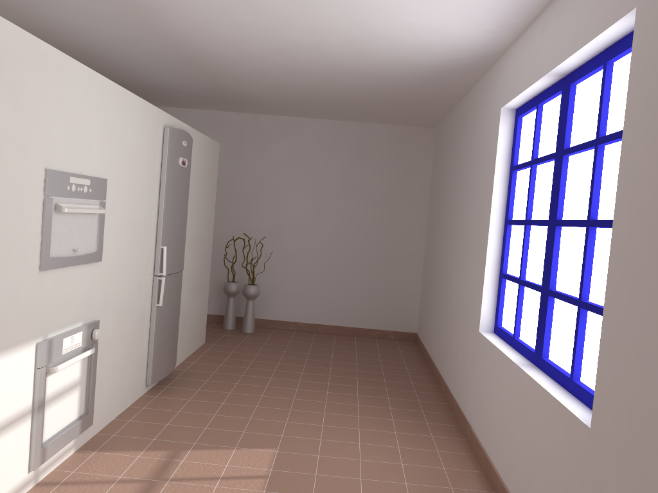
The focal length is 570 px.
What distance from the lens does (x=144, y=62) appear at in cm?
466

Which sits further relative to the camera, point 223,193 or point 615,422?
point 223,193

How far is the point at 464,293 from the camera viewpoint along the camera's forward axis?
13.8 feet

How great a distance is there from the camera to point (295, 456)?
10.6 ft

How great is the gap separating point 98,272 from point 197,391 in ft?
4.72

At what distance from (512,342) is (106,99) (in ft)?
8.59

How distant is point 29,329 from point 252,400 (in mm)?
1933

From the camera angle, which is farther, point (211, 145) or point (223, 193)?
point (223, 193)

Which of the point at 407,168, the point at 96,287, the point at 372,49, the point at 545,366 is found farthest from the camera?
the point at 407,168

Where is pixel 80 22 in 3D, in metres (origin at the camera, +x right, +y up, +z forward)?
(-1.63, 1.47, 3.74)

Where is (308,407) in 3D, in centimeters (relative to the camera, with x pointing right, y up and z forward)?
(-14, -115, 405)

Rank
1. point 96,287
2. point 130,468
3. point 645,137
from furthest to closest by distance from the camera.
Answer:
point 96,287, point 130,468, point 645,137

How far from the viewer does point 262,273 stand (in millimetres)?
6736

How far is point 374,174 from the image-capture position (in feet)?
21.8

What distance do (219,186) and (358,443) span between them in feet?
13.2

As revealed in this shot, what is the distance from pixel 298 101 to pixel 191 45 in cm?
177

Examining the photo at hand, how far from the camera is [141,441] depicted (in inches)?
128

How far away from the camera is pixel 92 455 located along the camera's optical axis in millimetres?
3013

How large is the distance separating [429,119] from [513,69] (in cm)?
272

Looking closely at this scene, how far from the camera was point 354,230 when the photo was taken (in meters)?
6.67

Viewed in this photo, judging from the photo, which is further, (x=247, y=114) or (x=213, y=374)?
(x=247, y=114)

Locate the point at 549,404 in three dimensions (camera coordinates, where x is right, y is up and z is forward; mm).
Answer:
(912, -655, 2355)

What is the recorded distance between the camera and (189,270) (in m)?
4.94
